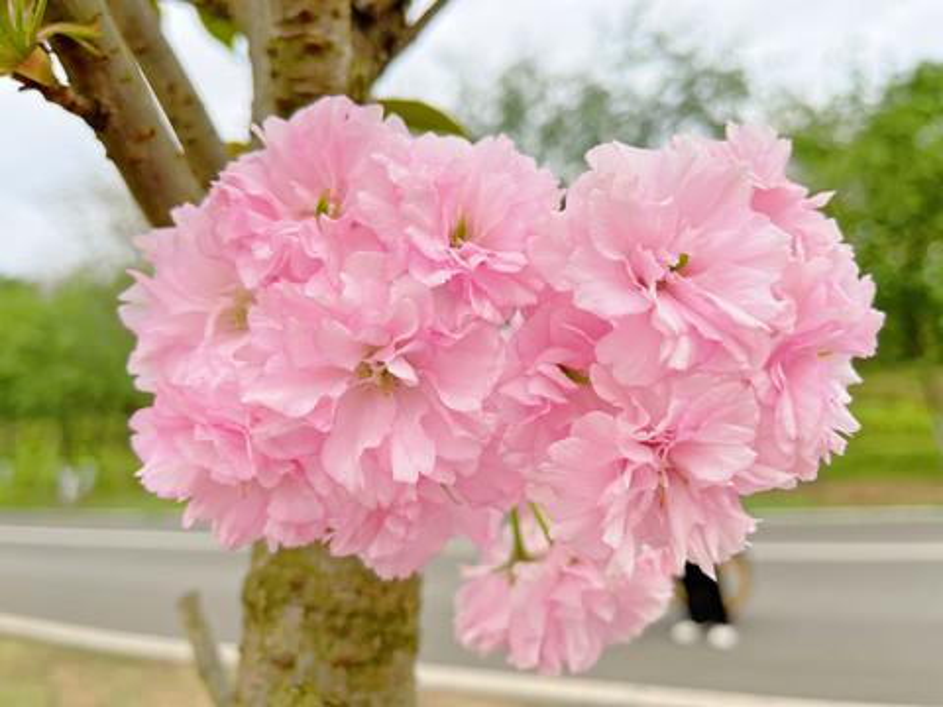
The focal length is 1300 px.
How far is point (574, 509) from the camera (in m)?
0.251
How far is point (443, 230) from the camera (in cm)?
24.9
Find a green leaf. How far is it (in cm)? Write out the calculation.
Location: (423, 116)
Edges: (378, 101), (466, 134)
Size in the image = √((466 − 378)² + (134 − 101)²) = 94 px
True size ≈ 2.7 cm
Distance = focal length × true size / size in the image = 1300 × 2.7 / 94 = 37.3 cm
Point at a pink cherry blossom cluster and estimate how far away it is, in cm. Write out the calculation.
Location: (499, 364)
Edges: (134, 352), (853, 376)
Size in the image = √((853 − 134)² + (376 − 352)²) = 719 px
True size ≈ 13.8 cm
Distance = focal length × true size / size in the image = 1300 × 13.8 / 719 = 25.0 cm
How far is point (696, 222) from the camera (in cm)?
24.9
